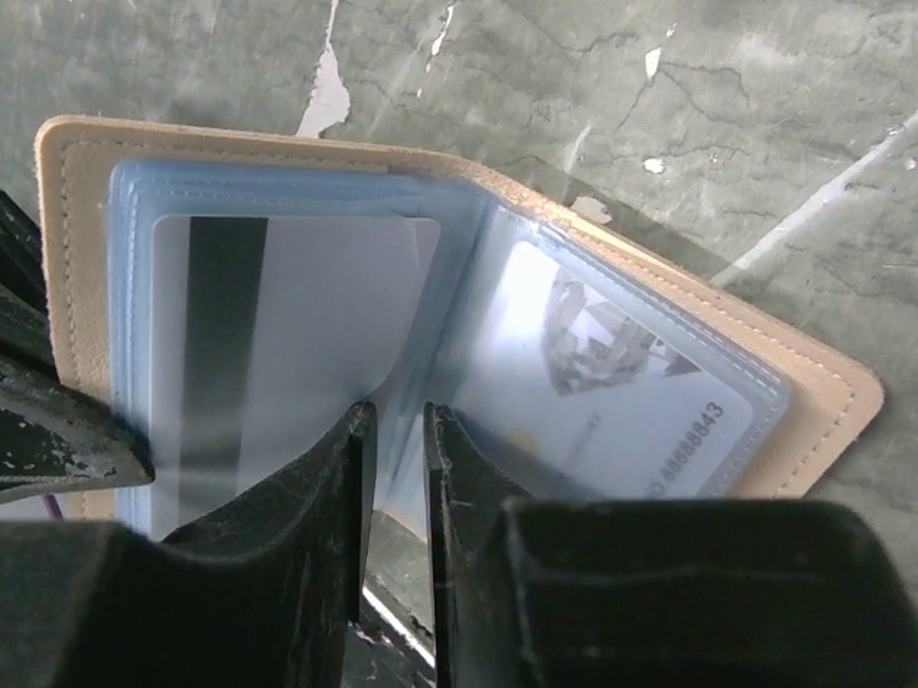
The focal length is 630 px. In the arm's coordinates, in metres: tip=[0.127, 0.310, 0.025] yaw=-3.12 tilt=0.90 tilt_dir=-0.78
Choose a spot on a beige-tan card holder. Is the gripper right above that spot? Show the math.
Beige-tan card holder: at (82, 146)
Going straight down, the gripper lands at: (404, 415)
Error right in the picture: about -0.006 m
Error up in the picture: about 0.060 m
Picture right, in the arm's axes = (cos(yaw), sin(yaw)) = (cos(-3.12), sin(-3.12)) = (-1.000, -0.022)
Picture up, in the arm's axes = (-sin(yaw), cos(yaw)) = (0.022, -1.000)
Move = error right * picture right + error up * picture up = -0.006 * (-1.000, -0.022) + 0.060 * (0.022, -1.000) = (0.007, -0.060) m
Target = tip + move = (0.127, 0.310) + (0.007, -0.060) = (0.134, 0.250) m
Distance to move = sqrt(0.007^2 + (-0.060)^2) = 0.060 m
Lined up (within 0.02 m)? 0.060 >= 0.02, so no
